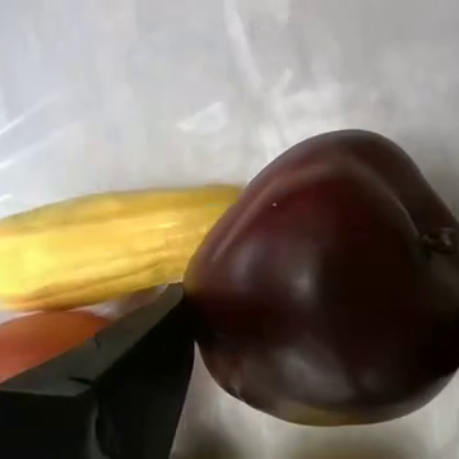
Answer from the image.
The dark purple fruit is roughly 2.5 in across.
